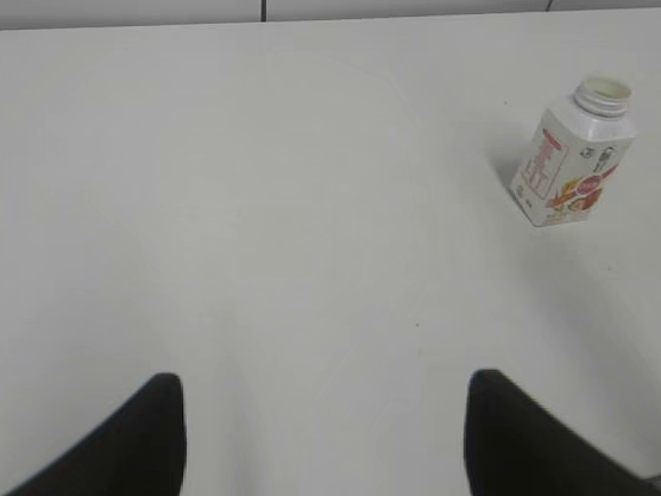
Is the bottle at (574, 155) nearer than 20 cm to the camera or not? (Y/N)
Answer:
N.
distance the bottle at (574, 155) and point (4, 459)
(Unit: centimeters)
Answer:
That's roughly 40.9 cm.
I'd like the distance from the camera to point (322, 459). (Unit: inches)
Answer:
Point (322, 459) sits about 13.3 in away.
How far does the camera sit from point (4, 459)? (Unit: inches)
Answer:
Around 12.8 in.
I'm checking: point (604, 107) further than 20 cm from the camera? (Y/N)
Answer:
Y.
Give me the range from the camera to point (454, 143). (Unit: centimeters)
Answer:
Looks like 54.9 cm.
